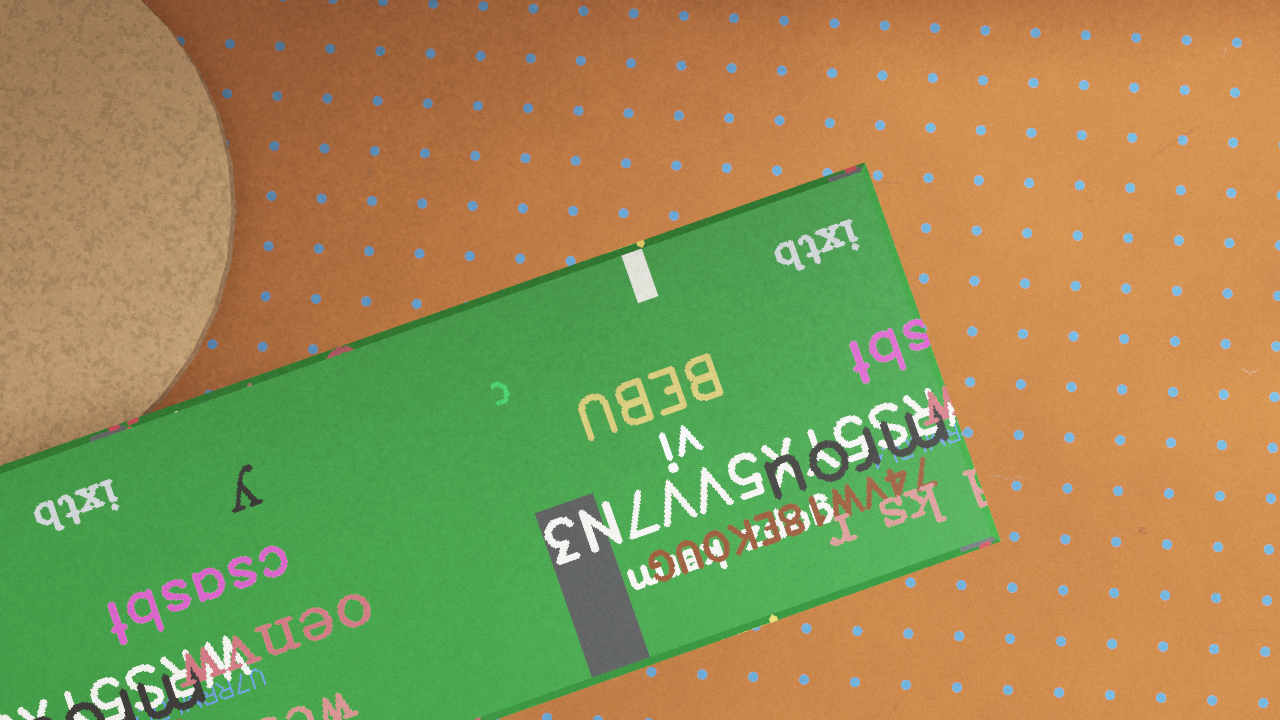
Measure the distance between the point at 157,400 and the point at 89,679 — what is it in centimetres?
16.4

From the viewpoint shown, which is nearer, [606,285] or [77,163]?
[606,285]

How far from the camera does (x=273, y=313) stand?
0.349m

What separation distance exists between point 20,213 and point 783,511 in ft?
0.670

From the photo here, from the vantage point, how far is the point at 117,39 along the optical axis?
0.347 meters

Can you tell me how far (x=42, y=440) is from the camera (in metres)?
0.344

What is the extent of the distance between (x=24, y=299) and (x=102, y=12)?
2.04 inches

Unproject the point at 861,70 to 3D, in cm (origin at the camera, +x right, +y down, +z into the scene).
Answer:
(3.9, -5.1, 35.0)

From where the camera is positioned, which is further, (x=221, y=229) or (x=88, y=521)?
(x=221, y=229)

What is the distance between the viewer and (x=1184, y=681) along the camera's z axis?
0.345 metres

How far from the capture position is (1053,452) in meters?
0.347

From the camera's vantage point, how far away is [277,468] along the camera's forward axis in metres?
0.186

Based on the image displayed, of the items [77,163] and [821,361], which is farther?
[77,163]

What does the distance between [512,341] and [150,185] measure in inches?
6.98

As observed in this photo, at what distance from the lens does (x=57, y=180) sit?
0.346 metres

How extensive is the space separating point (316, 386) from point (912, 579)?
18.1cm

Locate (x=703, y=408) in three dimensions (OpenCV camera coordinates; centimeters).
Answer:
(0.6, 0.5, 18.6)

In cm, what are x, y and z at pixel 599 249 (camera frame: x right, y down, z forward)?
(-0.7, -1.9, 34.9)

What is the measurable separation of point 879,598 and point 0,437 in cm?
15.5

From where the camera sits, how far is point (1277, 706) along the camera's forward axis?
1.131 feet

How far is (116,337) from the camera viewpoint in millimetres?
344
